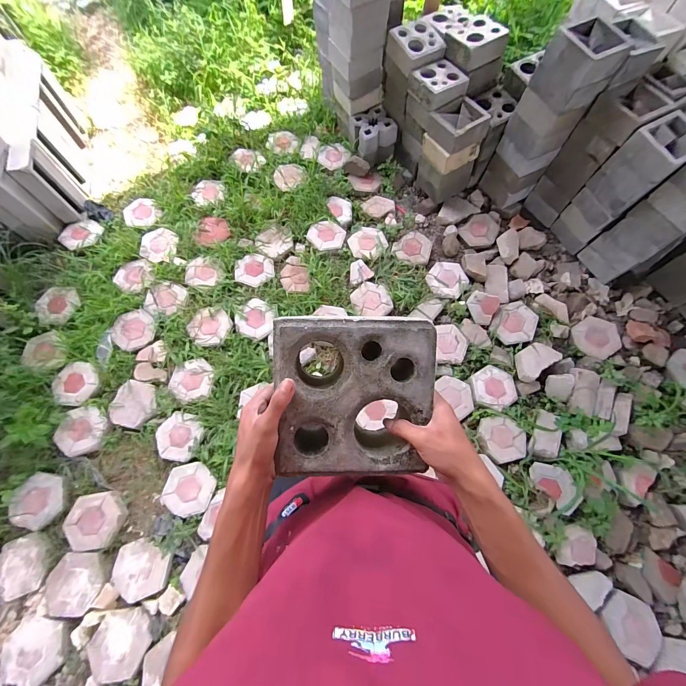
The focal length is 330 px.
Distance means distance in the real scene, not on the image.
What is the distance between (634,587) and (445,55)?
2417mm

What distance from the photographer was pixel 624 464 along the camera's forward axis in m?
1.372

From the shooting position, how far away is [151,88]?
1976mm

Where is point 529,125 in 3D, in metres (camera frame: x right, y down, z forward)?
(0.799, -0.930, 1.399)

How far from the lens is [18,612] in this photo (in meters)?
1.199

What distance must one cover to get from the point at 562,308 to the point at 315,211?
4.422 feet

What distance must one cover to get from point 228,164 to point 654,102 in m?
1.940

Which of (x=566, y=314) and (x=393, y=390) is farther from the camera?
(x=566, y=314)

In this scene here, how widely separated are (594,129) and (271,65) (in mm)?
1907

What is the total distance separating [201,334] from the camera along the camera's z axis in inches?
61.41

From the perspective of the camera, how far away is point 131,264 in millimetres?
1658

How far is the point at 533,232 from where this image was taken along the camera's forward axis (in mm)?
1682

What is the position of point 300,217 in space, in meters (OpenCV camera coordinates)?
(-0.230, -0.683, 1.779)

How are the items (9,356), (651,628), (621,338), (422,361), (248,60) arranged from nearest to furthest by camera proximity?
(422,361) → (651,628) → (9,356) → (621,338) → (248,60)

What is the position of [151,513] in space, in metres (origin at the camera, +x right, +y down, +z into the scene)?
(-0.774, 0.690, 1.324)

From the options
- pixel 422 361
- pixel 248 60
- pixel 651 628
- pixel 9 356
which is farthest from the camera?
pixel 248 60

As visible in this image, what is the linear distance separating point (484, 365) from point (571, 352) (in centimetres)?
40.8

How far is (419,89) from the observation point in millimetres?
1508

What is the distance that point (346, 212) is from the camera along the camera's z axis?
1.834 meters

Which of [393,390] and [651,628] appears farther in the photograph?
[651,628]

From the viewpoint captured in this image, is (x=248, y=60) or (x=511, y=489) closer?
(x=511, y=489)

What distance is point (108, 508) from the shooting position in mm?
1299

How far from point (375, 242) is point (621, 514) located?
1611 mm
